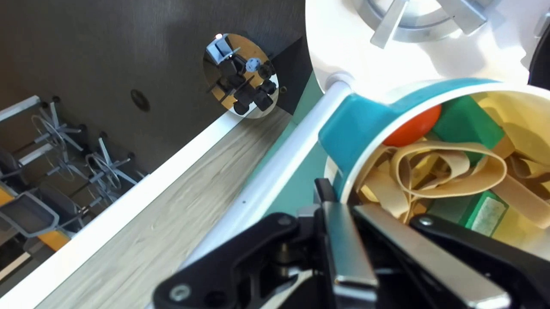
1. Is the point at (16, 270) less than 20 feet out from the lens? (yes/no)
Yes.
2. I'd like to know which is nearer the camera: the point at (242, 104) or the point at (169, 64).
point at (242, 104)
3. Distance from camera: which is greater, the point at (180, 212) or the point at (230, 151)?
point at (230, 151)
4. How far do you reckon the point at (16, 270) is from the point at (180, 212)? (Unit: feet)
13.6
5. Is the point at (88, 276) nearer than 2.2 feet to the camera or not? (yes/no)
No.
